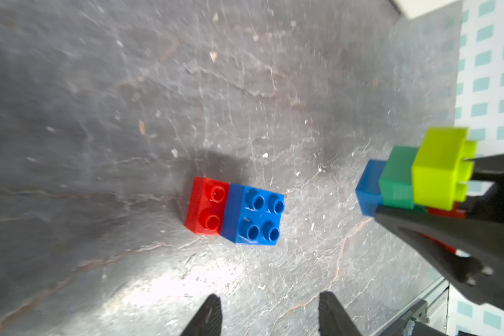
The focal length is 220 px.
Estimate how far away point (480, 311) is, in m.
0.551
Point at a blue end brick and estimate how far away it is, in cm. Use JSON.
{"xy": [369, 190], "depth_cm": 16.4}
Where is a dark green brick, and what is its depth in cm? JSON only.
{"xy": [396, 182], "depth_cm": 14.0}
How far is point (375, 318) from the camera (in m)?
0.324
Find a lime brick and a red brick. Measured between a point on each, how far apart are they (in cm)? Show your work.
Lime brick: pixel (440, 169), depth ~ 11.6 cm
Red brick: pixel (207, 206), depth ~ 13.0 cm
Difference in the image plane ~ 12.9 cm
Depth difference = 13.0 - 11.6 = 1.4 cm
Total distance = sqrt(difference in the image plane**2 + depth difference**2) = sqrt(12.9**2 + 1.4**2) = 13.0 cm
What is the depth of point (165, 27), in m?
0.129
